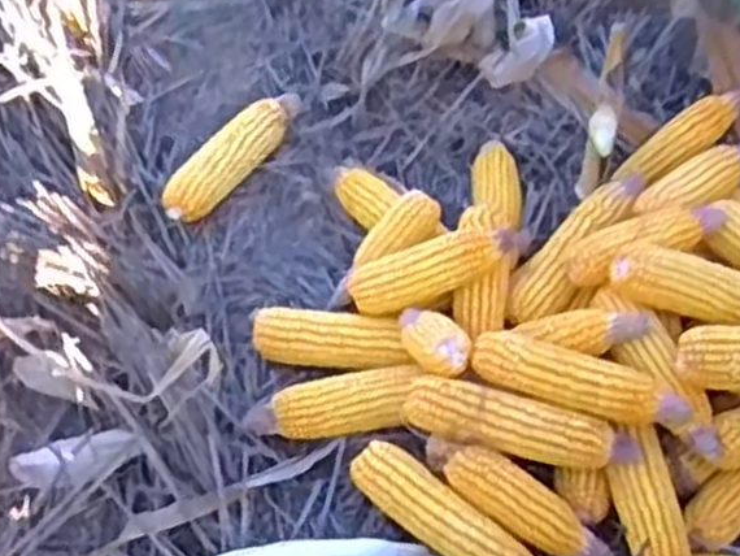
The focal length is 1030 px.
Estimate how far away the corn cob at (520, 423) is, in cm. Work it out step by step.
Edge pixels: (406, 394), (636, 452)
Actual size: about 22.2 cm
Size in pixels = sqrt((636 - 406)^2 + (452 - 394)^2) = 237 px
Depth = focal length * actual size / size in pixels = 1030 * 22.2 / 237 = 96.5 cm
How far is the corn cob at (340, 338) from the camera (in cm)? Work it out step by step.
Edge pixels: (252, 335), (404, 346)
Actual size: about 15.8 cm
Size in pixels = sqrt((404 - 252)^2 + (346 - 335)^2) = 152 px
Depth = focal length * actual size / size in pixels = 1030 * 15.8 / 152 = 107.1 cm
